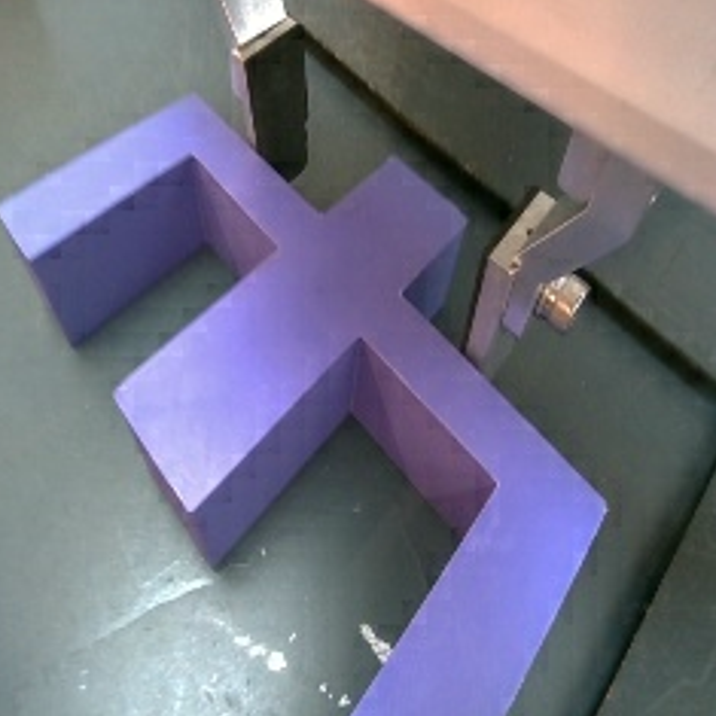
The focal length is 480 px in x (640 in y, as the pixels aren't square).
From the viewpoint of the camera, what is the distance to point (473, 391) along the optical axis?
118mm

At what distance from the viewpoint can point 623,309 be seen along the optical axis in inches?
6.68

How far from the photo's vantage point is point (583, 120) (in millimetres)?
70

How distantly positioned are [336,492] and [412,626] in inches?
1.85

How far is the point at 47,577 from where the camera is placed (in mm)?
118

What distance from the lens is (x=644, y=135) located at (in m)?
0.065

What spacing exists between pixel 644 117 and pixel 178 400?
97 millimetres

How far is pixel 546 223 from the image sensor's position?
0.103 metres

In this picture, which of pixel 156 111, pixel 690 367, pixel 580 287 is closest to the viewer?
pixel 580 287

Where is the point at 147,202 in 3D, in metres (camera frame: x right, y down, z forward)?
(-0.064, -0.036, 0.143)

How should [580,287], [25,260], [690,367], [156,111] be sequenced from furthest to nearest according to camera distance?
1. [156,111]
2. [690,367]
3. [25,260]
4. [580,287]

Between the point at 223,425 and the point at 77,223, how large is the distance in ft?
0.219

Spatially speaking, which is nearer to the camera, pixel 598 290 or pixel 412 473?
pixel 412 473

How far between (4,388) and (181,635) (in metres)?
0.081

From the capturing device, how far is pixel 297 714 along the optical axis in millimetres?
111

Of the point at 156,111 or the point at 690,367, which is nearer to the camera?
the point at 690,367

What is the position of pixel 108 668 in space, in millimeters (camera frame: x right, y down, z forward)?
(-60, 56, 111)

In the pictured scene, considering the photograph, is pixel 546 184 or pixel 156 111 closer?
pixel 546 184

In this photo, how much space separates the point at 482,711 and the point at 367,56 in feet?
0.628

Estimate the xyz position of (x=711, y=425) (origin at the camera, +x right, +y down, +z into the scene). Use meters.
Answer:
(0.115, 0.016, 0.156)

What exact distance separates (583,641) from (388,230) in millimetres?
99

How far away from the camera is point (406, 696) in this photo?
0.087 m

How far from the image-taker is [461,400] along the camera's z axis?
11.7 cm
